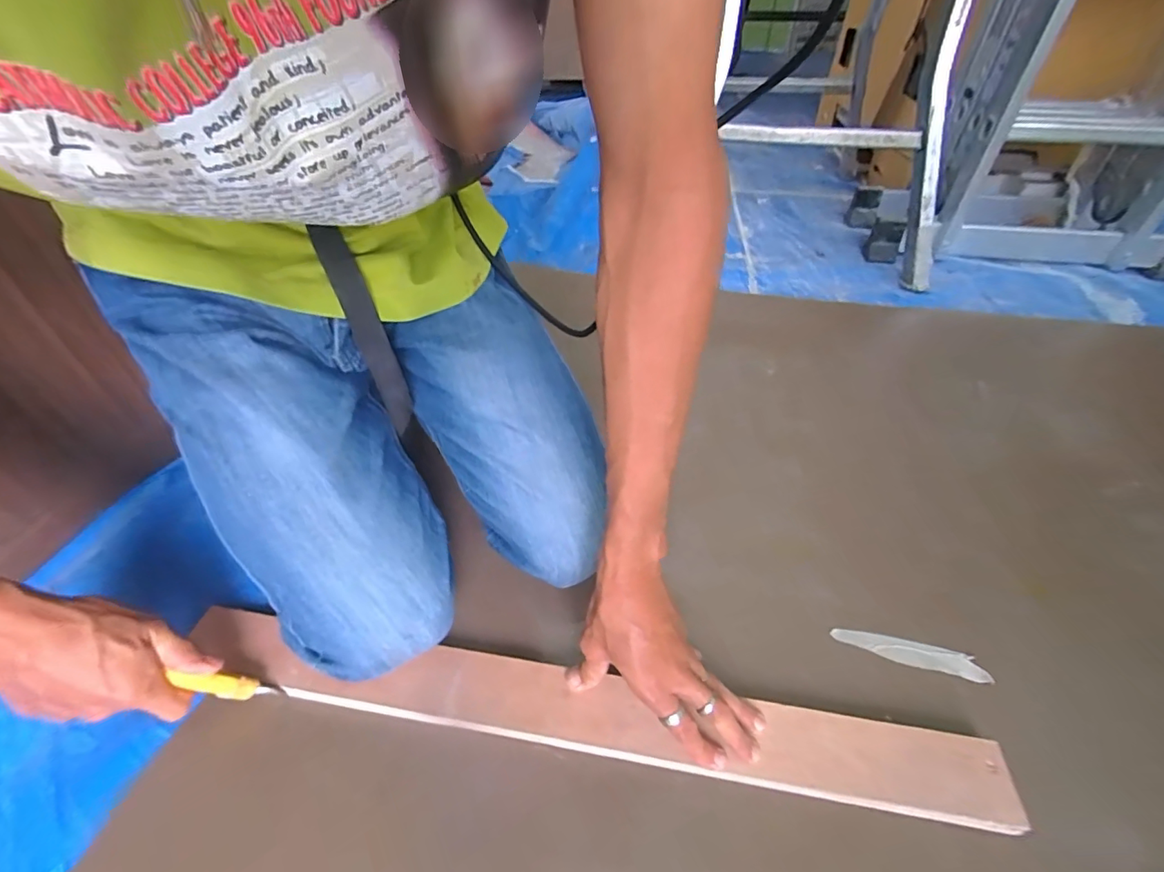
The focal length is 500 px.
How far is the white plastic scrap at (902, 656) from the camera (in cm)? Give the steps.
Edge pixels: (830, 633), (989, 673)
True size ≈ 15.1 cm
Apparent size = sqrt((989 - 830)^2 + (673 - 633)^2) = 164 px
Depth = focal length * true size / apparent size = 500 * 15.1 / 164 = 46.0 cm
